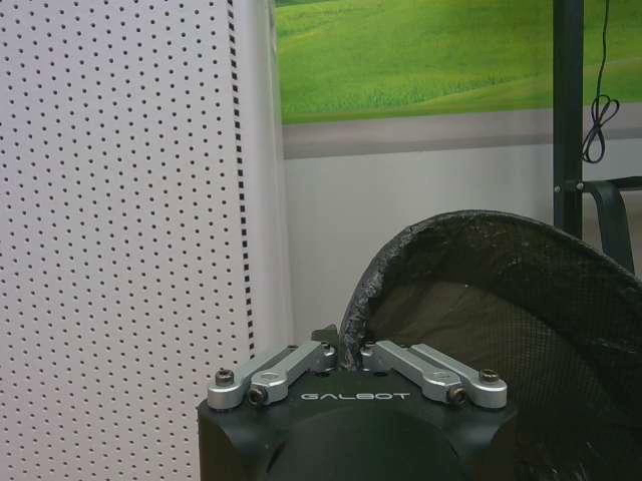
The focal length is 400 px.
how far away is the point at <588, 167> from the camera in this shot
Use a full sentence.
Relative to the camera, the point at <588, 167> sits at a depth of 0.956 meters.
What's the z-distance of the point at <547, 374> from the camera? Use a full sentence.
The camera is separated from the point at <547, 374> by 0.276 meters.
In the actual world, the point at <588, 167> is how far from the point at <121, 324>? Use a full sentence.
Measured point to point, the point at <588, 167> and the point at <121, 324> are 1.056 meters apart.
Is the point at <121, 324> farther from the camera than the point at <357, 24>, or is it the other way around? Use a full sentence.
Between the point at <121, 324> and the point at <357, 24>, the greater distance from the camera belongs to the point at <357, 24>.
